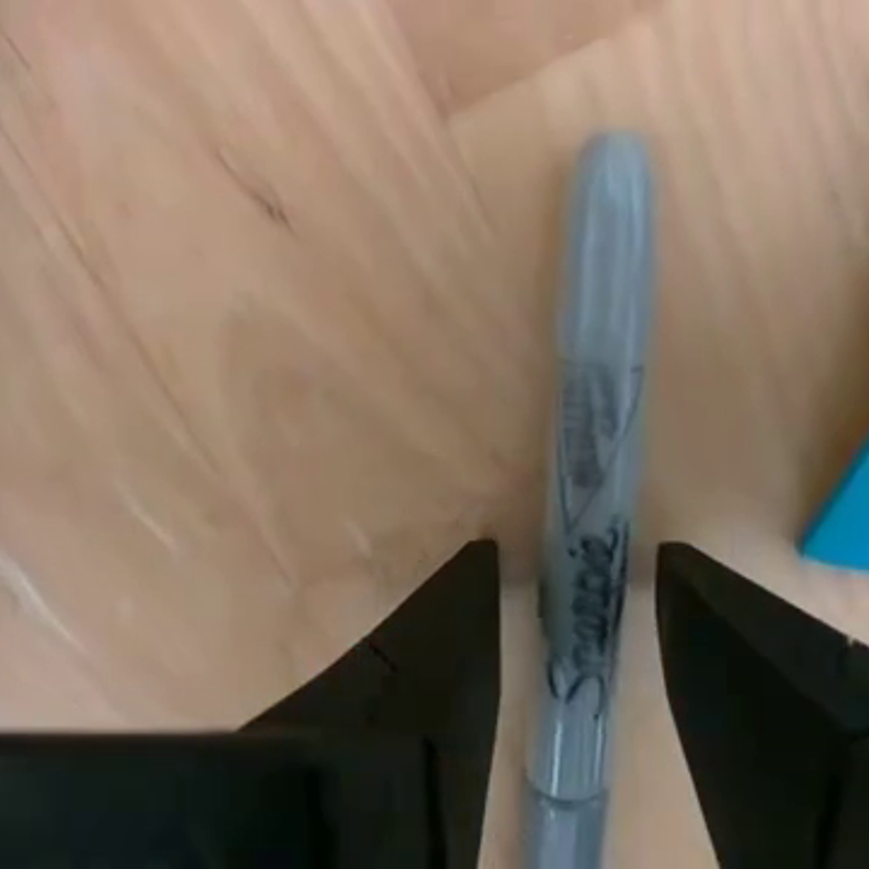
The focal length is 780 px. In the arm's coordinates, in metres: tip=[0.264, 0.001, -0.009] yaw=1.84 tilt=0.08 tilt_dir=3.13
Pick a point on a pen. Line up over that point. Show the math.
Pen: at (609, 249)
Where the gripper would land: (574, 569)
Error right in the image ≈ 0.003 m
Error up in the image ≈ 0.044 m
Image right, in the arm's axes = (cos(yaw), sin(yaw)) = (cos(1.84), sin(1.84)) = (-0.266, 0.964)
Image up, in the arm's axes = (-sin(yaw), cos(yaw)) = (-0.964, -0.266)
Move = error right × image right + error up × image up = 0.003 × (-0.266, 0.964) + 0.044 × (-0.964, -0.266) = (-0.043, -0.009) m
Target = tip + move = (0.264, 0.001) + (-0.043, -0.009) = (0.221, -0.008) m
Distance to move = √((-0.043)² + (-0.009)²) = 0.044 m
Already lined up (within 0.02 m)? 0.044 ≥ 0.02, so no
